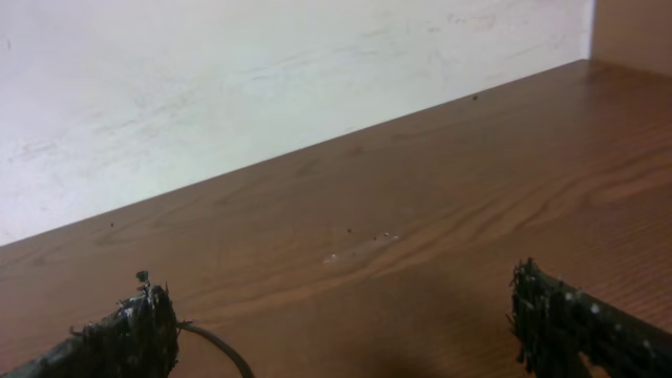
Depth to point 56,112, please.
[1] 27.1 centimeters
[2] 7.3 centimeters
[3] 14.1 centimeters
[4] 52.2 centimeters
4
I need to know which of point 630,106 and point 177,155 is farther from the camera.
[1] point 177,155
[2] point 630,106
1
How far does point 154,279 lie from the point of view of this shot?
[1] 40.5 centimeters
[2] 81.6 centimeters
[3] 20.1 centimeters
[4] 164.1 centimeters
1
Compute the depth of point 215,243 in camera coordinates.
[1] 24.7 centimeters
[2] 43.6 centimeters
2
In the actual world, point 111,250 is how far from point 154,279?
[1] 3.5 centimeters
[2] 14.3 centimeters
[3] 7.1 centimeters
2
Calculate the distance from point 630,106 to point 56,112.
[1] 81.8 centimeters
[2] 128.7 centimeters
1
